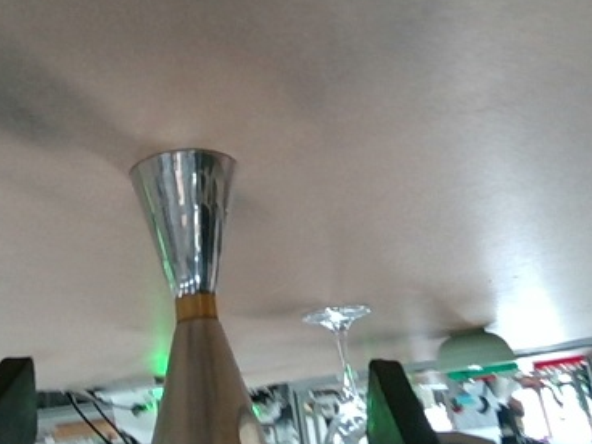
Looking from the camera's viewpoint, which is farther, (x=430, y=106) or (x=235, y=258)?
(x=235, y=258)

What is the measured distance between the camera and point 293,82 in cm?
18.1

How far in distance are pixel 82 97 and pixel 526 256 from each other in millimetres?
409

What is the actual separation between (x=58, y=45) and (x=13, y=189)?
0.315 ft

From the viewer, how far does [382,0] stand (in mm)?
150

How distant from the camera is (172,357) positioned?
0.208 meters

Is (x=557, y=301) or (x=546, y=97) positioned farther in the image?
(x=557, y=301)

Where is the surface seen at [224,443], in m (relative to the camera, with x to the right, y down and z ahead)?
(-0.021, 0.064, 0.185)

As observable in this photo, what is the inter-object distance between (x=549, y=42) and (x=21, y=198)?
0.190m

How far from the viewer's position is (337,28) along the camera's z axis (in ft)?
0.518

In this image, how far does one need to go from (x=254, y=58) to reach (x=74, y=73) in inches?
1.89

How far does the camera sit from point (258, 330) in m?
0.675

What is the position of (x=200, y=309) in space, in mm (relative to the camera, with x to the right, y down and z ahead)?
(-33, 30, 216)

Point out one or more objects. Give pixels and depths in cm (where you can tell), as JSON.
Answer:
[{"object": "jigger", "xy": [197, 304], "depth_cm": 21.7}, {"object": "wine glass", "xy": [340, 353]}, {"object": "green bowl", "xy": [478, 349], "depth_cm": 108.1}]

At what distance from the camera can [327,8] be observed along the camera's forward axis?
149 millimetres

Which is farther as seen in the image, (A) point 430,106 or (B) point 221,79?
(A) point 430,106

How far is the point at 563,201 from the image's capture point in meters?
0.359

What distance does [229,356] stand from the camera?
0.211 m
